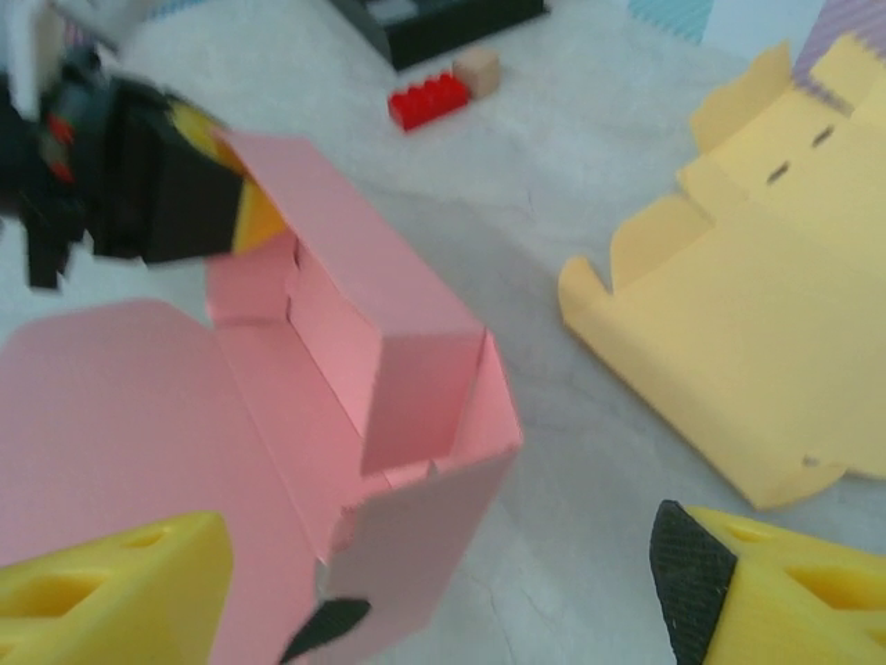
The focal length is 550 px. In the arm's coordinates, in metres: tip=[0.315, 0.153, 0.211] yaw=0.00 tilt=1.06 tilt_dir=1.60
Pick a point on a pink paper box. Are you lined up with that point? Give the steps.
Pink paper box: at (342, 380)
Going straight down, the gripper lands at: (469, 646)
Offset right in the picture ≈ -0.055 m
Offset up in the picture ≈ 0.107 m
Picture right, in the arm's axes = (cos(yaw), sin(yaw)) = (cos(0.00), sin(0.00)) = (1.000, 0.000)
Picture up, in the arm's axes = (-sin(yaw), cos(yaw)) = (0.000, 1.000)
Move = offset right × picture right + offset up × picture up = -0.055 × (1.000, 0.000) + 0.107 × (0.000, 1.000) = (-0.055, 0.107) m
New position = tip + move = (0.315, 0.153) + (-0.055, 0.107) = (0.260, 0.260) m
Length of the move = √((-0.055)² + 0.107²) = 0.120 m
Lined up (within 0.02 m)? 0.120 ≥ 0.02, so no
